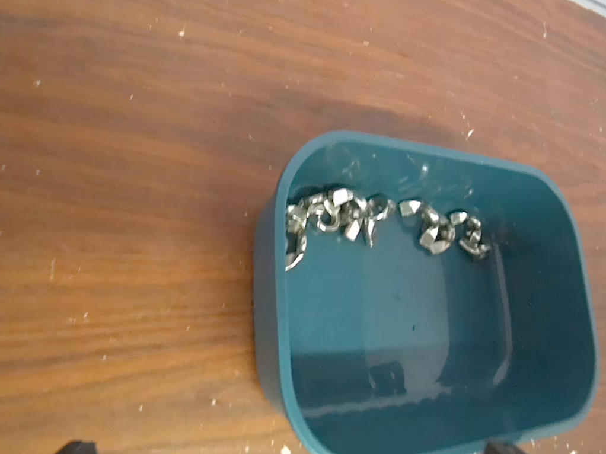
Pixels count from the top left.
Is the dark teal storage box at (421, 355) right of the gripper or left of it?

Right.

How far ahead, along the approach direction, is the dark teal storage box from the gripper fingers?

0.159 metres.

